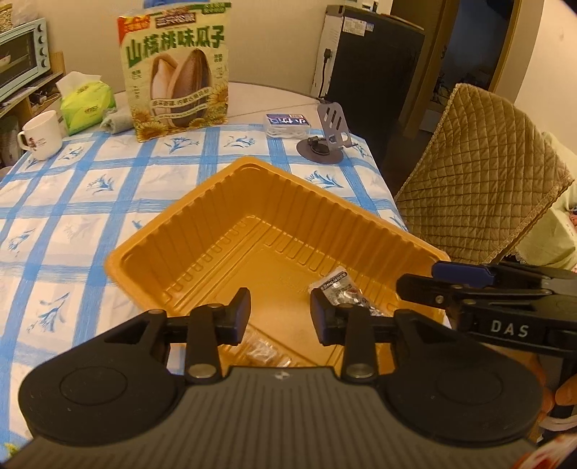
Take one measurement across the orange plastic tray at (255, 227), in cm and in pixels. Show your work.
Actual span ≈ 16.8 cm
Opposite edges: (259, 331), (311, 183)
Span in pixels = sqrt((311 - 259)^2 + (331 - 183)^2) = 157 px
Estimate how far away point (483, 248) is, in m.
0.556
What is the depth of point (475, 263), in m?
0.578
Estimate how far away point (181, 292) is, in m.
0.258
